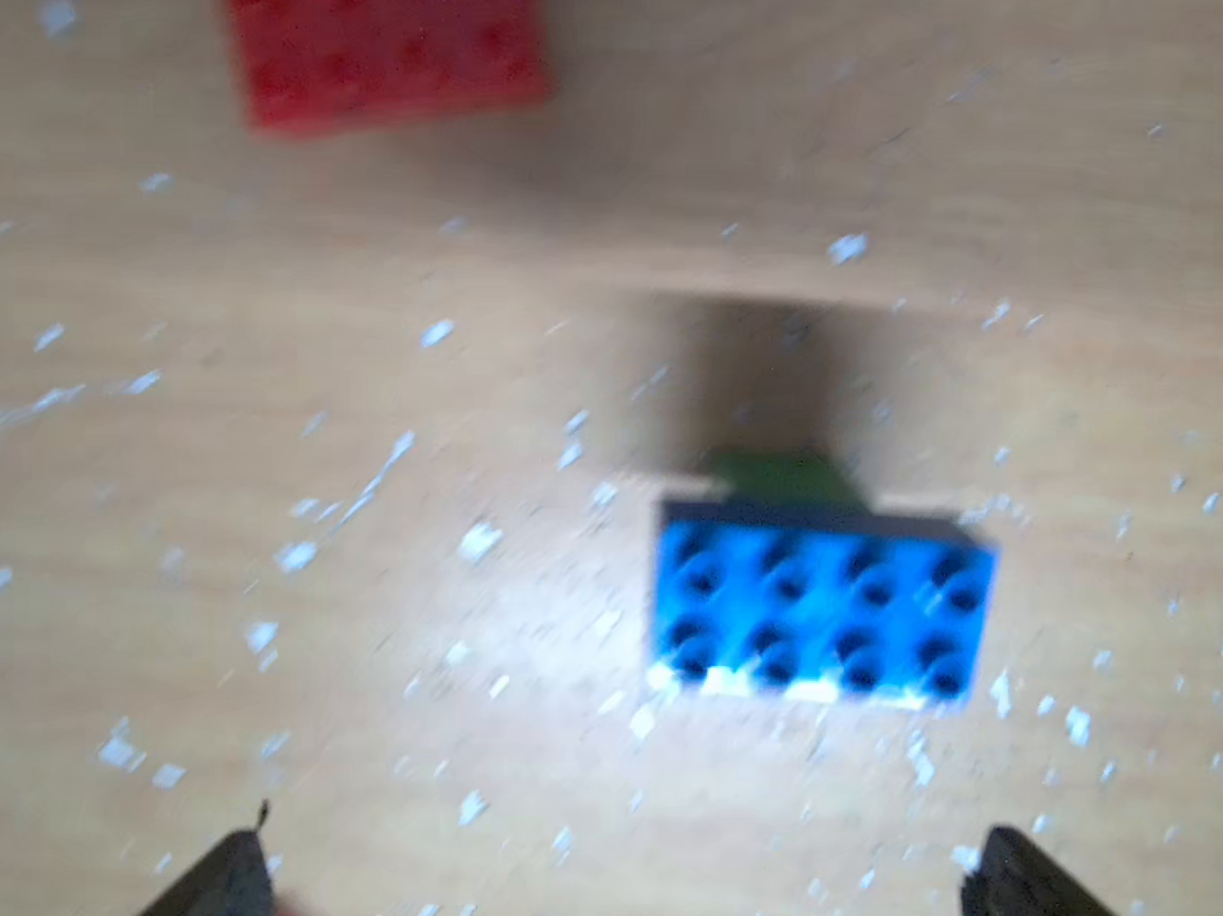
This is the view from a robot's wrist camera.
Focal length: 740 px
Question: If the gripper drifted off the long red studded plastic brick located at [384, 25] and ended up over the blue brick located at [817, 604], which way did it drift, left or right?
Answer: right

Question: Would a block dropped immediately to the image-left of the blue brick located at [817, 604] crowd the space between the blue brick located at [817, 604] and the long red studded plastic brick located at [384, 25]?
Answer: yes

